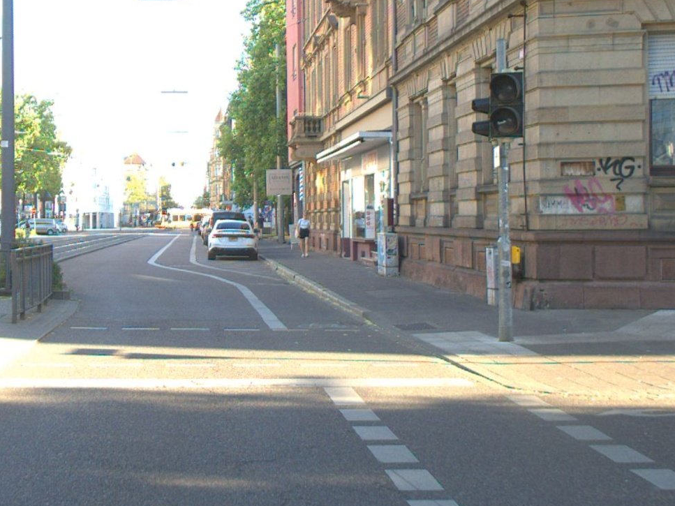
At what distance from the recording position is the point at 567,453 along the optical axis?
7329 millimetres

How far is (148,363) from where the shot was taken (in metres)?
11.3

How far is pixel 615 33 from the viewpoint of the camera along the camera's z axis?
1732 cm

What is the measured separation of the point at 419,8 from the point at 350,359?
16.0 meters

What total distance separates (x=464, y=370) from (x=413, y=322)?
532cm

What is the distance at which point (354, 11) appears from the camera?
35.8 meters

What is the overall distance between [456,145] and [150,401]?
1572 cm

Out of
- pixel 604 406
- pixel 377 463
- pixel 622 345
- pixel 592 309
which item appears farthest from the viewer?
pixel 592 309

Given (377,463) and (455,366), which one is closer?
(377,463)

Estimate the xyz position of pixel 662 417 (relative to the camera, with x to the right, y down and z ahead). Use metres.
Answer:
(2.36, 1.14, 8.57)

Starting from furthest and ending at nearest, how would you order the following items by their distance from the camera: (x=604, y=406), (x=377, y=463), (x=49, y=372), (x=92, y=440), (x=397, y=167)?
(x=397, y=167), (x=49, y=372), (x=604, y=406), (x=92, y=440), (x=377, y=463)

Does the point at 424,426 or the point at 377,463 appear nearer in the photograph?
the point at 377,463

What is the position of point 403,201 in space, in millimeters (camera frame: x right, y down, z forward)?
(1652, -1231, 28552)

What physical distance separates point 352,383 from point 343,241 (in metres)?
29.8

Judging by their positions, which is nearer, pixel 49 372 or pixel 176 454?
pixel 176 454

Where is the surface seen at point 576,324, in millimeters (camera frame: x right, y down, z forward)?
(3096, 879, 15122)

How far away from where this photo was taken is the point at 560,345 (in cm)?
1312

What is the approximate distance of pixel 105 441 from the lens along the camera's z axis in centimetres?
736

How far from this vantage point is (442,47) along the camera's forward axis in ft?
75.6

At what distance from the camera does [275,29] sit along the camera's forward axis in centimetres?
6883

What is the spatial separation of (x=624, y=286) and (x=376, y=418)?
9.78m

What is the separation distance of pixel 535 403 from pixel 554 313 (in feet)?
24.9

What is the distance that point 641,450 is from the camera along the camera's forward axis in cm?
737
